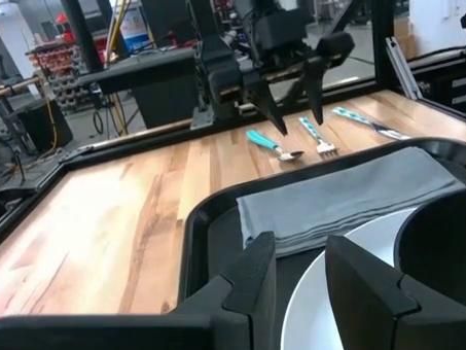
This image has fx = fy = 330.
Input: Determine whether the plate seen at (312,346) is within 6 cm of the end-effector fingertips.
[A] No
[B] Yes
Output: A
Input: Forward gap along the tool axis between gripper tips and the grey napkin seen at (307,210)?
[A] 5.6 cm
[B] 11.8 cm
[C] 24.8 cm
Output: C
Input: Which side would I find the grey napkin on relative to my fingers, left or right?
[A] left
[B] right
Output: B
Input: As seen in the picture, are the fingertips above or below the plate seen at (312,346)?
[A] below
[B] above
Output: B
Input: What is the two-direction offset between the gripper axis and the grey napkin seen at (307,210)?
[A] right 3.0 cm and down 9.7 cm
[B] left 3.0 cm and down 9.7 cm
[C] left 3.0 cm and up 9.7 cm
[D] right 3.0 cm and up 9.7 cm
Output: A
